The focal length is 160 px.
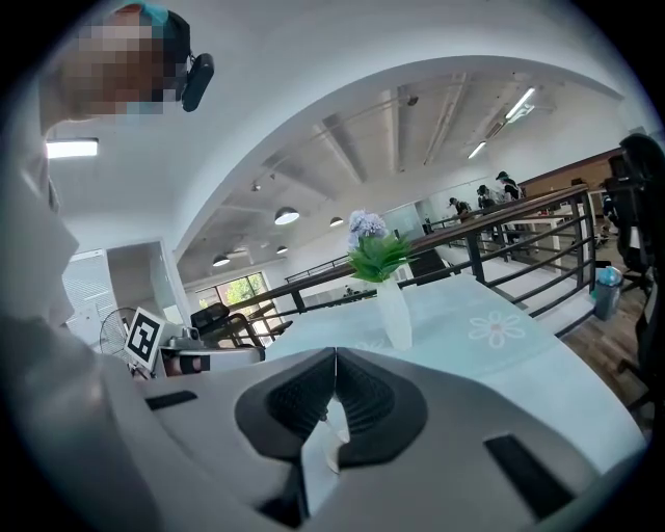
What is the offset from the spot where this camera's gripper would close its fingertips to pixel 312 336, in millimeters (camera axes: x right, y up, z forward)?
(-97, -268, 588)

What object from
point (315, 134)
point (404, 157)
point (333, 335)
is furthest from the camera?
point (404, 157)

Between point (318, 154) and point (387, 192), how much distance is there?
10.254 feet

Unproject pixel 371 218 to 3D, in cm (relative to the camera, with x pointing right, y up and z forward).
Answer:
(9.1, 12.0, 37.1)

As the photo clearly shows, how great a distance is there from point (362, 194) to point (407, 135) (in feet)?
8.35

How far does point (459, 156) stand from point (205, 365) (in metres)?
7.19

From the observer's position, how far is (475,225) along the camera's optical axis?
0.71 meters

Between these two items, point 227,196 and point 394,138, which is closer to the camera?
point 227,196

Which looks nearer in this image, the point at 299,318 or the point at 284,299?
the point at 299,318

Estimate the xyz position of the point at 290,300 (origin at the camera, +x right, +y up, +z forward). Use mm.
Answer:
(-1657, -1257, 5694)

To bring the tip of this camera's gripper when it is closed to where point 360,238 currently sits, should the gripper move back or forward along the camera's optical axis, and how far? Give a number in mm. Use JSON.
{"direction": "forward", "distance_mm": 288}

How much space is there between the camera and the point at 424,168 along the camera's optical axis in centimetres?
466.3

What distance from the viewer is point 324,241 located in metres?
5.86

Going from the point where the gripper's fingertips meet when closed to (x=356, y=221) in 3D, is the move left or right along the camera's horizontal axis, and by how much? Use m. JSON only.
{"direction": "right", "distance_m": 0.063}

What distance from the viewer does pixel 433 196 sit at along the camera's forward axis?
16.129ft

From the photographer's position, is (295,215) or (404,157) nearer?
(295,215)

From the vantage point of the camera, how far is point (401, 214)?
556.0cm

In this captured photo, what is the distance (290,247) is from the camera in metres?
6.08

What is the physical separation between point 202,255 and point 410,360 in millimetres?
5935

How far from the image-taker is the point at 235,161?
1.14 metres

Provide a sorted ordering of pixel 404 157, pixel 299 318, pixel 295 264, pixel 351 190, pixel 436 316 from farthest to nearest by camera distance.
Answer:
pixel 295 264
pixel 351 190
pixel 404 157
pixel 299 318
pixel 436 316

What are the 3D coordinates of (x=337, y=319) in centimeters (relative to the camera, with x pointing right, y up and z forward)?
(1.3, -26.7, 77.9)

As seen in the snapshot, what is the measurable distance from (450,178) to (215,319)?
7.17 metres

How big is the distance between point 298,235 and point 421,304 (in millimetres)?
5772

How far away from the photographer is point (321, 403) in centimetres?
8.2

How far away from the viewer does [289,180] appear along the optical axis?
3540 millimetres

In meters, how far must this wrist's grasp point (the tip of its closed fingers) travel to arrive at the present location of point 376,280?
0.29
